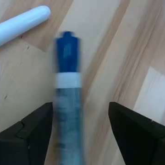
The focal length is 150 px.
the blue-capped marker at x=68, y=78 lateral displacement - Left by 1 centimetre.
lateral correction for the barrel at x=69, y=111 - Left by 1 centimetre.
